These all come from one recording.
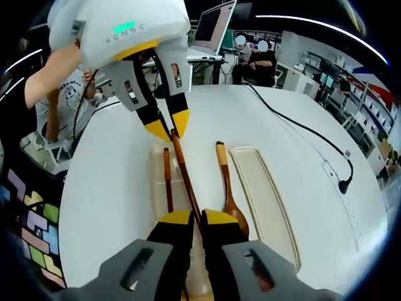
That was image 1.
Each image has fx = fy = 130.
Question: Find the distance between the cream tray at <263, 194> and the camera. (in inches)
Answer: 7.0

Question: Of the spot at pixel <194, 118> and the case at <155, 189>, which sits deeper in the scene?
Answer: spot at pixel <194, 118>

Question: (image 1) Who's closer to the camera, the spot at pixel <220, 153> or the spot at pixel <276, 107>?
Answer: spot at pixel <220, 153>

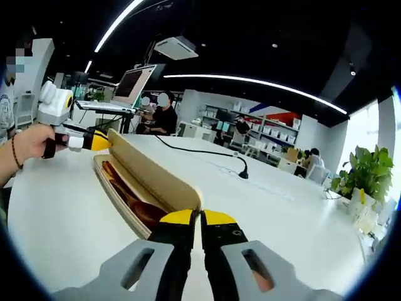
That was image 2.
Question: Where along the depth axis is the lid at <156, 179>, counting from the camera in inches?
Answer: 5.9

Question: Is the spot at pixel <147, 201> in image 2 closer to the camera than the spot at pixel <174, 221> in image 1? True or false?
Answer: false

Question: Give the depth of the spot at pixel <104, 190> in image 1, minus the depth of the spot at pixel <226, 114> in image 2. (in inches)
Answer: -144.2

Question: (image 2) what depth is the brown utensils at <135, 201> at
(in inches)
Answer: 6.3

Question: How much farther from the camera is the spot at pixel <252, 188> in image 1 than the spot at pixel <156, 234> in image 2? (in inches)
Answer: 4.8

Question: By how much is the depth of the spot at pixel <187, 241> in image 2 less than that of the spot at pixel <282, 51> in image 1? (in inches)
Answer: 122.4

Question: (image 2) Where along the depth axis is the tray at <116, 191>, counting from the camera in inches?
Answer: 6.5

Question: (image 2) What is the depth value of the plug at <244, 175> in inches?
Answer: 17.3

